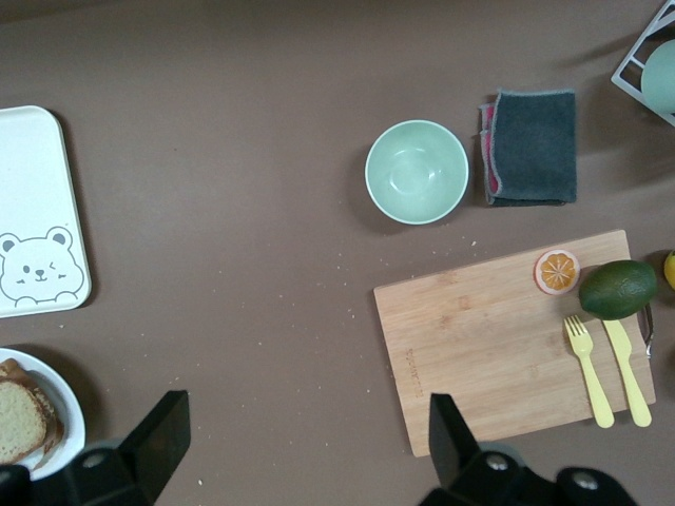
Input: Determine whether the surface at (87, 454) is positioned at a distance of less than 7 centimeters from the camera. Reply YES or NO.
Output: NO
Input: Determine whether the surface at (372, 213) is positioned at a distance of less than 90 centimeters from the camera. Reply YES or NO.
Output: YES
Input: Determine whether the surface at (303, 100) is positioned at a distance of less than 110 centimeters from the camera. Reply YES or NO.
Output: YES
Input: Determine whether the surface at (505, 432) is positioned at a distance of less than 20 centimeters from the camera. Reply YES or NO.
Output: NO
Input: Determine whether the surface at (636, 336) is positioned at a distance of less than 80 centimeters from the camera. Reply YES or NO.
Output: YES
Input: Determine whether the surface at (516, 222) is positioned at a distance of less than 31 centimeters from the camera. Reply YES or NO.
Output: NO
